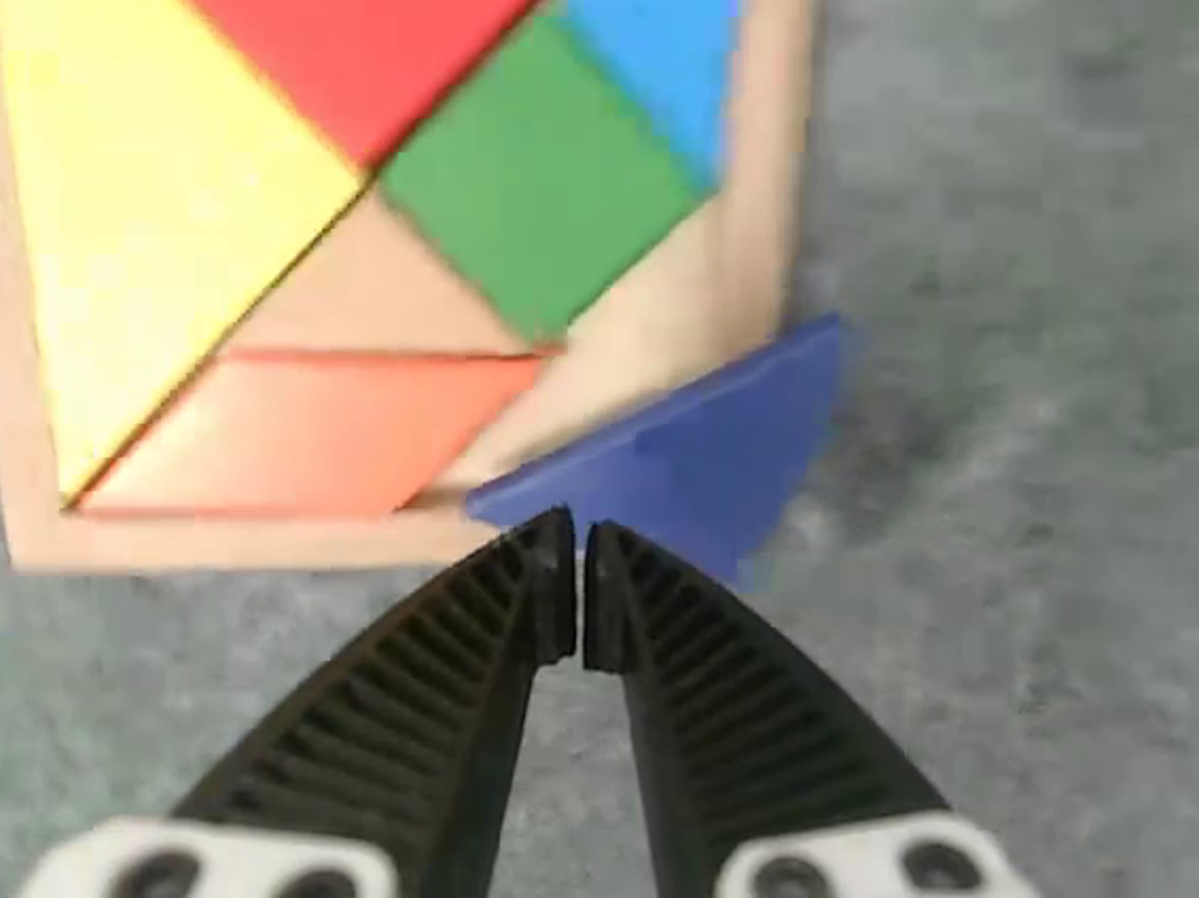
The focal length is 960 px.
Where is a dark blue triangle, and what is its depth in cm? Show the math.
Pixel: (687, 443)
Edges: (647, 406), (735, 580)
Span in pixels = √((735 − 647)² + (580 − 406)²) = 195 px
True span ≈ 3.7 cm
Depth = focal length × true span / span in pixels = 960 × 3.7 / 195 = 18.2 cm
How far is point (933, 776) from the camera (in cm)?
19.0
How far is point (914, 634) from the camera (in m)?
0.18
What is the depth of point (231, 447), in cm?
16.4
